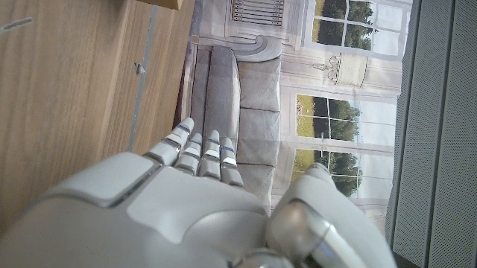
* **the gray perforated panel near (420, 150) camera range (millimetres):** 1122
